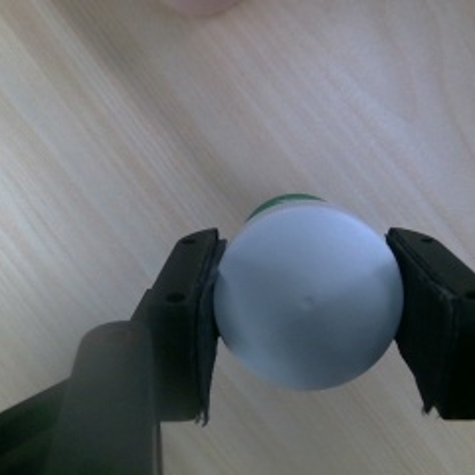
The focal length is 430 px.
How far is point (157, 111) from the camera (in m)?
0.18
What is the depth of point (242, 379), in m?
0.20
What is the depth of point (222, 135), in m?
0.18
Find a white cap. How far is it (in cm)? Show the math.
Position in the image: (307, 295)
Endpoints: (224, 254), (390, 337)
Span in the image = √((390 - 224)² + (337 - 254)²) = 186 px
Physical span ≈ 3.8 cm
Distance = focal length × physical span / span in the image = 430 × 3.8 / 186 = 8.8 cm
